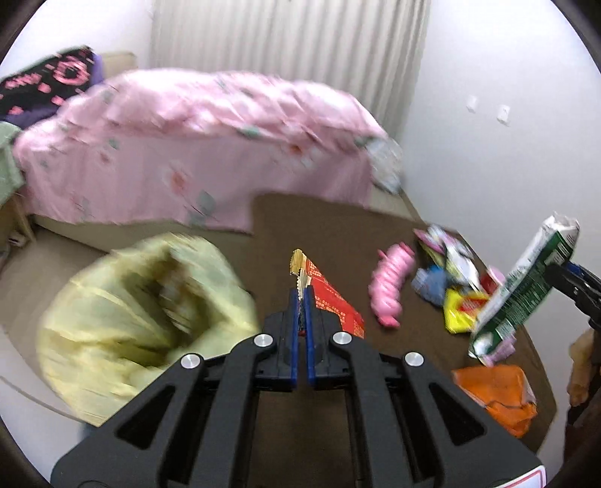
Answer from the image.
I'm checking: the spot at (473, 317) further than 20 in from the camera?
no
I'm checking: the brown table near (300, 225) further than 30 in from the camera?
no
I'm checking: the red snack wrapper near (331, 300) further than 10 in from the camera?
no
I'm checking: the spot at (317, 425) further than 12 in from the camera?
no
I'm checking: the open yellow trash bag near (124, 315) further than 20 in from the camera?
no
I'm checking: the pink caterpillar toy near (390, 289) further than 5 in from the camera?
yes
